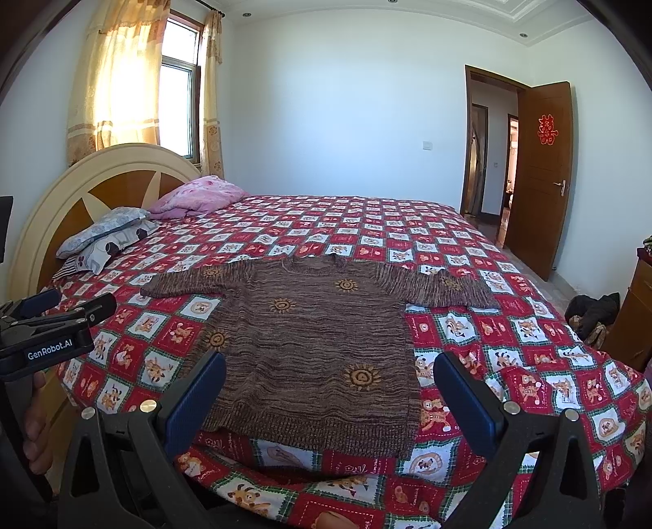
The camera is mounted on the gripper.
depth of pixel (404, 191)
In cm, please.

238.1 centimeters

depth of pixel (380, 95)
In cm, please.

197.0 centimeters

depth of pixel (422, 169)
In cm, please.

225.4 centimeters

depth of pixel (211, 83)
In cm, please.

151.6 centimeters

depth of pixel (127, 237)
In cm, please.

87.4 centimeters

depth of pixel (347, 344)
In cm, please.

41.1 centimeters

